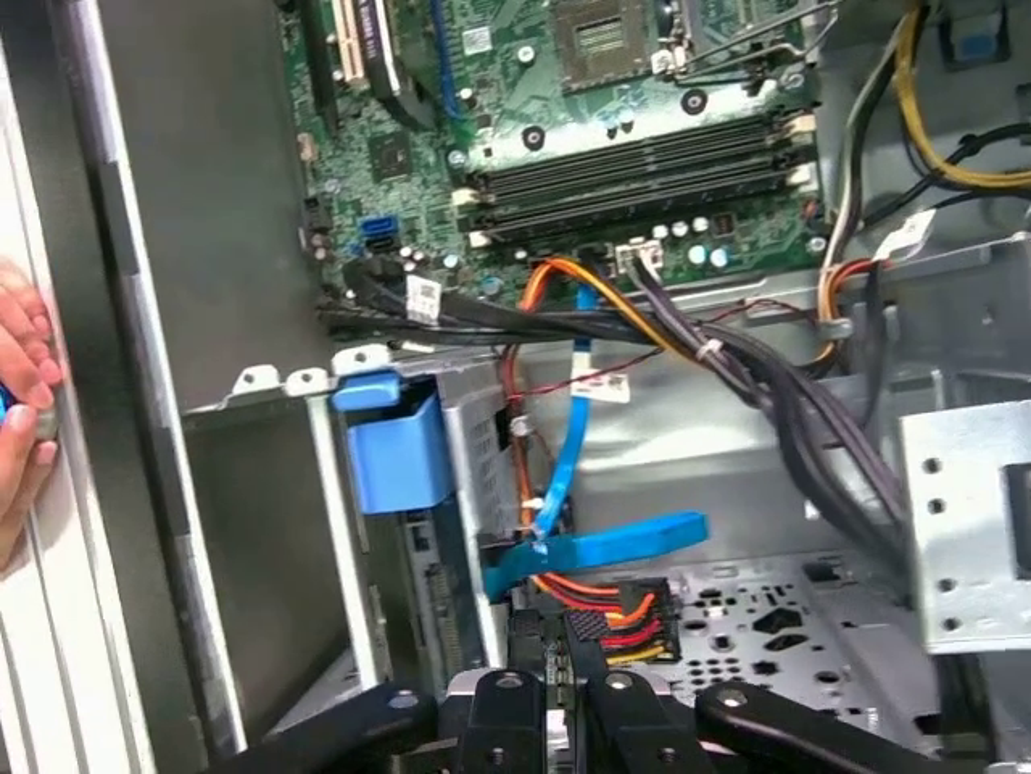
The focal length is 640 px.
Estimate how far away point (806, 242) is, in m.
0.285
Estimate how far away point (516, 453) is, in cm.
26.0
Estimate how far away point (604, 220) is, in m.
0.287
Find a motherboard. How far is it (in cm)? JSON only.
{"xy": [480, 137], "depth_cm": 30.8}
